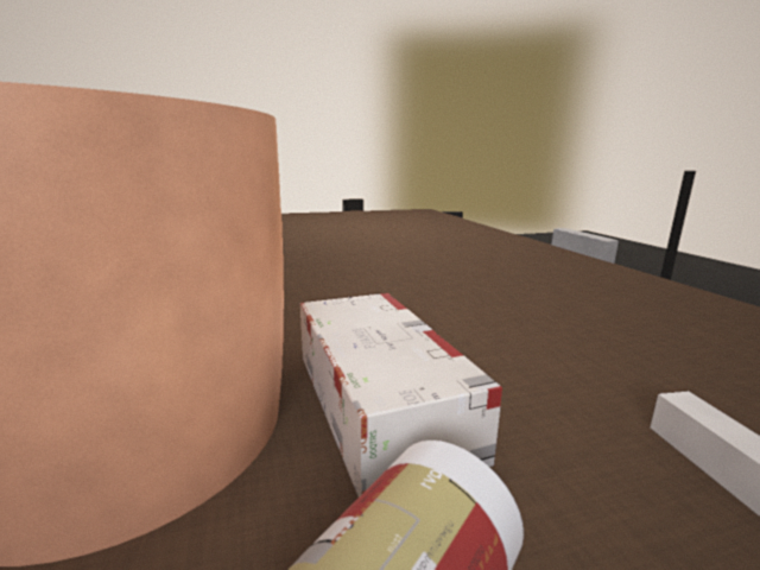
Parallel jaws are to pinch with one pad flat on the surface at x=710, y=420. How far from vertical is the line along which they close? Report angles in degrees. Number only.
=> 1
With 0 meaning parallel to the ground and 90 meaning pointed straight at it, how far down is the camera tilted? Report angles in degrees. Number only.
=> 18
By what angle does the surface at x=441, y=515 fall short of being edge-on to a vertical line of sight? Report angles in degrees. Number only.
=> 71
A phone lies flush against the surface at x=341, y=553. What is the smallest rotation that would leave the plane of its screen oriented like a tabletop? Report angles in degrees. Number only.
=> 16
